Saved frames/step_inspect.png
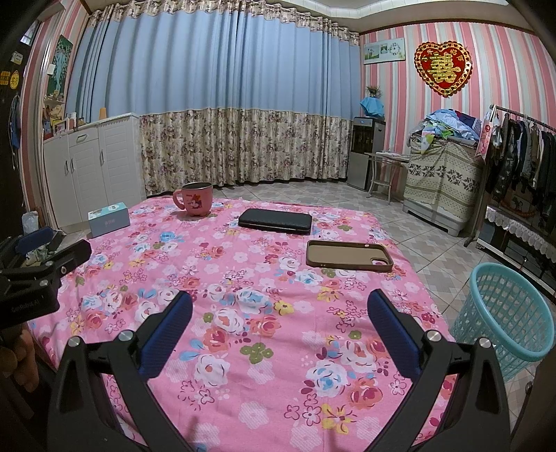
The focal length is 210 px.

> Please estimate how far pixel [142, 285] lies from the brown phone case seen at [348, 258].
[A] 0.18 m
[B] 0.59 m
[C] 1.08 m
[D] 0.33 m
D
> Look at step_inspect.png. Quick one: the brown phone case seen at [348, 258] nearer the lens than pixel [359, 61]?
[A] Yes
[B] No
A
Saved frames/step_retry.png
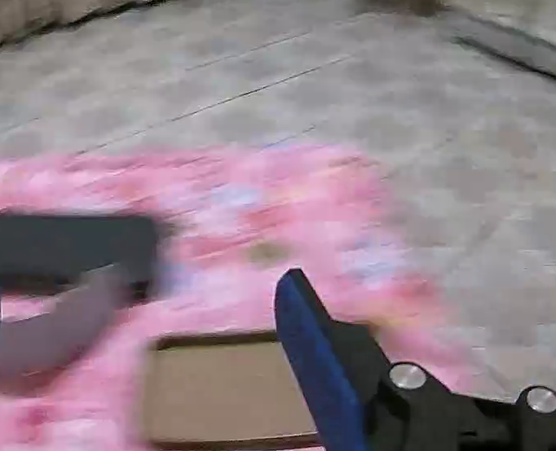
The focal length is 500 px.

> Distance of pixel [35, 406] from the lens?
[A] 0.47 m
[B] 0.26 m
B
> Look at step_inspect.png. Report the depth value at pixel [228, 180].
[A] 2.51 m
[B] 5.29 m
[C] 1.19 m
A
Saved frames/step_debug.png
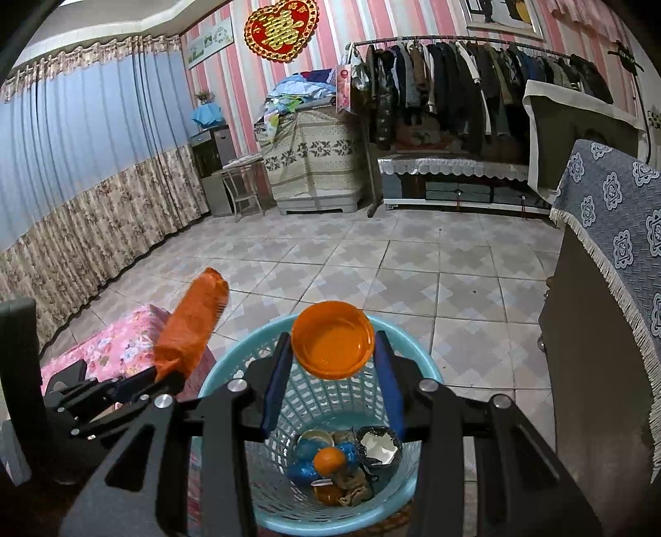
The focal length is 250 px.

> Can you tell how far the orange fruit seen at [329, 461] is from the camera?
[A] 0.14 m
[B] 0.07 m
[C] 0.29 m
C
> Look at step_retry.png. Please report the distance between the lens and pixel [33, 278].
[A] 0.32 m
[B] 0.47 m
A
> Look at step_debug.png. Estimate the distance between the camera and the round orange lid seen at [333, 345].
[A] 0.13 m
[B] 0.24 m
A
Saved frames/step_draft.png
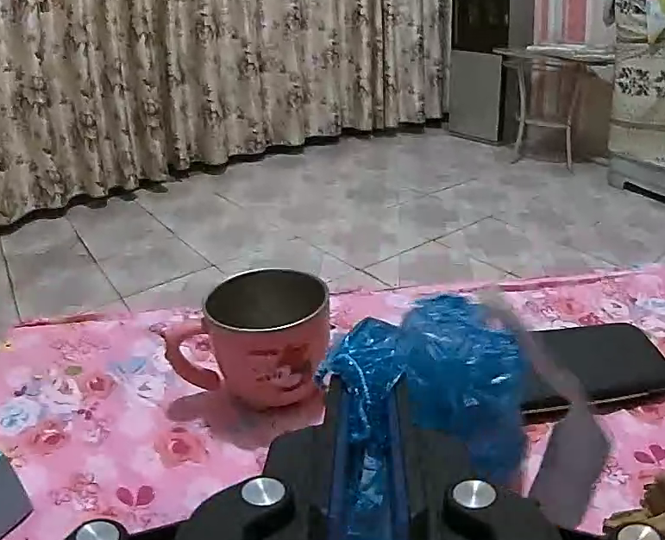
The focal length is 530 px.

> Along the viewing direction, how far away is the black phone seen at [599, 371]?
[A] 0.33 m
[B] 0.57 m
A
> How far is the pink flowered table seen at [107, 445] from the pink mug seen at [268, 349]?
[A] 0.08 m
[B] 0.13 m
B
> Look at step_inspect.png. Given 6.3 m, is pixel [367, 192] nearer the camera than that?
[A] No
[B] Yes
B
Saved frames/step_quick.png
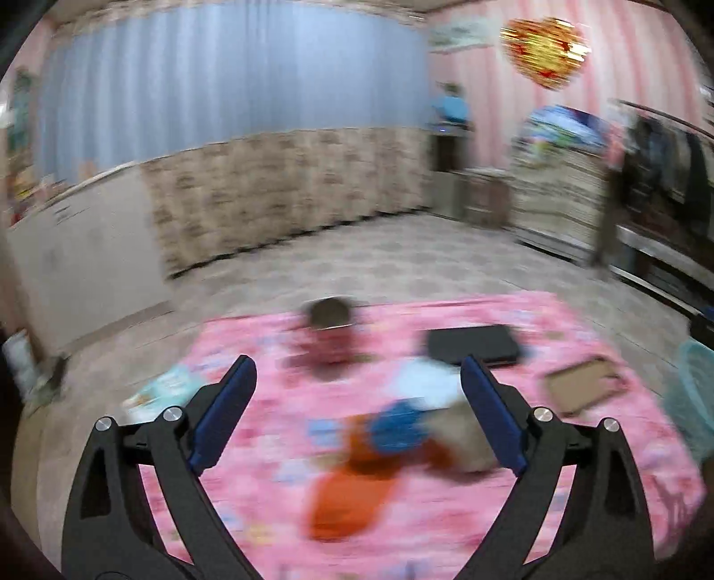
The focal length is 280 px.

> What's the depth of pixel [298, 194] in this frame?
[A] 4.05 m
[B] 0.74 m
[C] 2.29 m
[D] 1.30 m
C
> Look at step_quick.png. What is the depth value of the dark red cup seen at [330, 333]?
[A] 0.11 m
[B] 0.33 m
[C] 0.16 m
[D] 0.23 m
B
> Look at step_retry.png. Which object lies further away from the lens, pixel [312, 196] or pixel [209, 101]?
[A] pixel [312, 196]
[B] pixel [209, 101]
B
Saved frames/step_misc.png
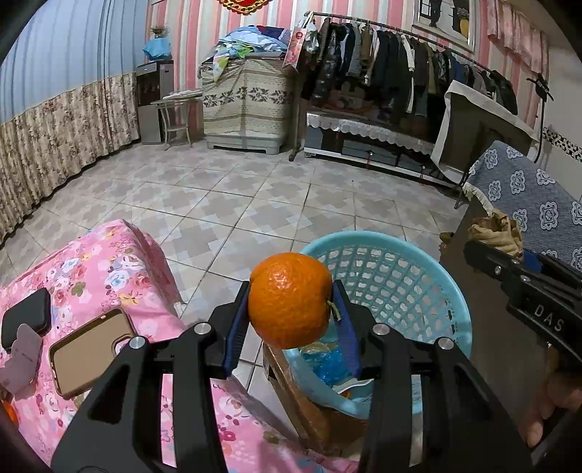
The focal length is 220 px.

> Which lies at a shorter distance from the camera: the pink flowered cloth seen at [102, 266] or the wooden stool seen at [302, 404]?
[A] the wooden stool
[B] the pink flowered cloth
B
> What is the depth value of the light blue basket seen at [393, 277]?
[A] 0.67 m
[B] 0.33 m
B
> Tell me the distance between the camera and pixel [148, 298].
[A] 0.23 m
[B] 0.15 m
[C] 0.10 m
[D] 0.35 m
A
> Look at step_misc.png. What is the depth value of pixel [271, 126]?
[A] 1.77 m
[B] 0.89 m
A
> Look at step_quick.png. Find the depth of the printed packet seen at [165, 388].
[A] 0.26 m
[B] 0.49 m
A
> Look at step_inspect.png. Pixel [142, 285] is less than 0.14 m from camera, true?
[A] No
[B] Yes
A
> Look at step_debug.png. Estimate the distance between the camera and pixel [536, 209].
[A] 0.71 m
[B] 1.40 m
B
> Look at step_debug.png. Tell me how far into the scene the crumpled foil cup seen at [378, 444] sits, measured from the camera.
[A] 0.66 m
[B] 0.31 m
B
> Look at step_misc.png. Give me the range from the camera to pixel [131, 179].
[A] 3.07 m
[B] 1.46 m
B
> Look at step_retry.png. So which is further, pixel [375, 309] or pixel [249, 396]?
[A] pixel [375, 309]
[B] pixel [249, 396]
A
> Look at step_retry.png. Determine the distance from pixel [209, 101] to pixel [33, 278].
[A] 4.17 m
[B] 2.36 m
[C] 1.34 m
C
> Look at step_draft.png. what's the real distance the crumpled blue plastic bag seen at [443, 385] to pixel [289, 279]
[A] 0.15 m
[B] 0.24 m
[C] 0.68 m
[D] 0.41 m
B
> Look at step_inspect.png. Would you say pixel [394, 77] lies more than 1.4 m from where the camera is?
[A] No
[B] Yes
B
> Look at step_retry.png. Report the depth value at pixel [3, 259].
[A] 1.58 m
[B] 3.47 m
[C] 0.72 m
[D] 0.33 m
D
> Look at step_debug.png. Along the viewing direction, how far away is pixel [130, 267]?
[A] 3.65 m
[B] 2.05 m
B
